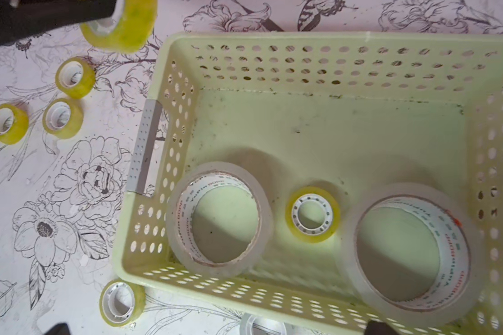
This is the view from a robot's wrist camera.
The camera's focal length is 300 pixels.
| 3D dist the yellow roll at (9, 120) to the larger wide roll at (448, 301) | 52.1 centimetres |
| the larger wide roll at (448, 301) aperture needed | 9.8 centimetres |
